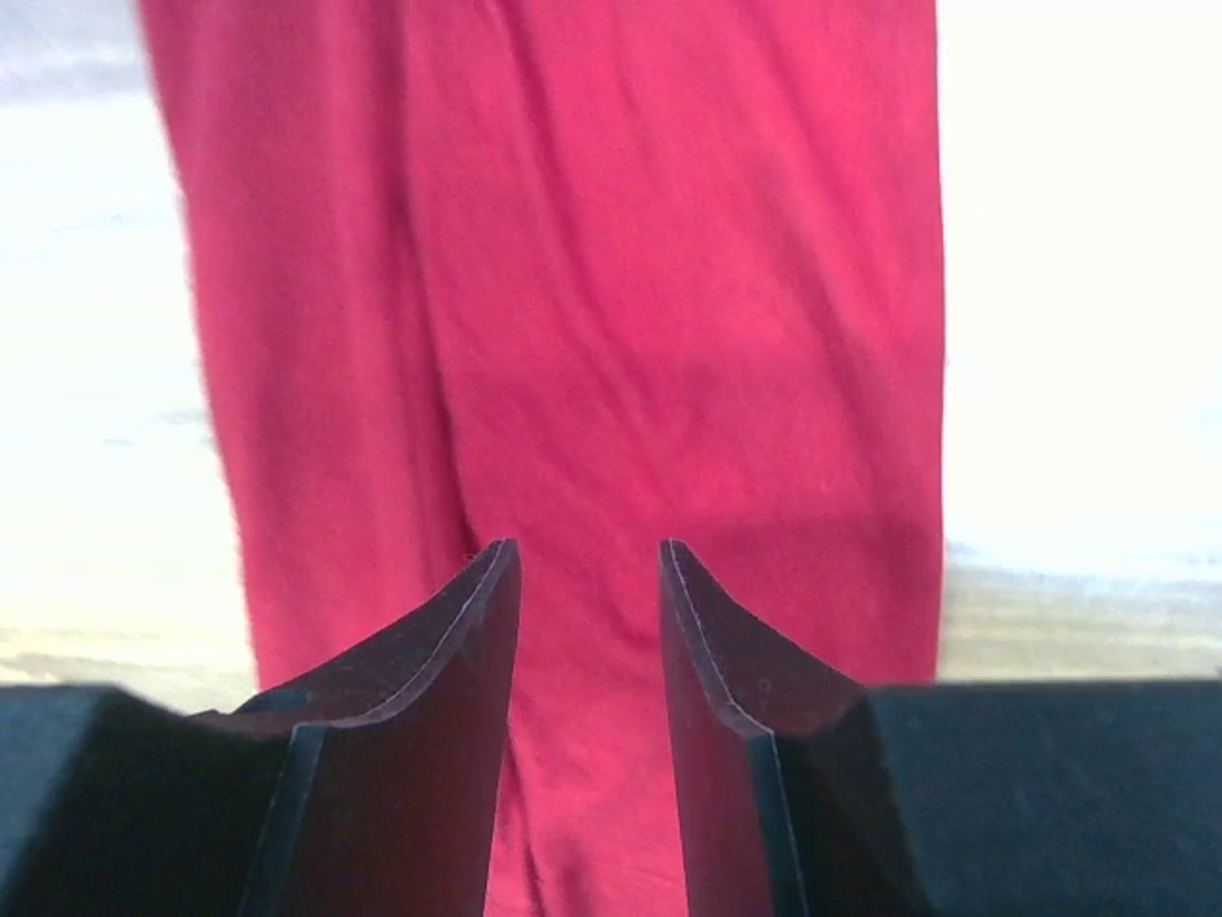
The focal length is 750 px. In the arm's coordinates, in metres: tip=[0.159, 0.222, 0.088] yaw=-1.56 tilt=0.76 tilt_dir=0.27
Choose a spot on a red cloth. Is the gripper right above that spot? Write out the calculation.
Red cloth: at (575, 276)
Where the gripper would land: (655, 494)
Offset right in the image ≈ -0.021 m
Offset up in the image ≈ 0.062 m
Image right, in the arm's axes = (cos(yaw), sin(yaw)) = (cos(-1.56), sin(-1.56)) = (0.011, -1.000)
Image up, in the arm's axes = (-sin(yaw), cos(yaw)) = (1.000, 0.011)
Move = offset right · image right + offset up · image up = -0.021 · (0.011, -1.000) + 0.062 · (1.000, 0.011) = (0.062, 0.022) m
Target = tip + move = (0.159, 0.222) + (0.062, 0.022) = (0.221, 0.244) m
Length of the move = √(0.062² + 0.022²) = 0.066 m
Lined up (within 0.02 m)? 0.066 ≥ 0.02, so no
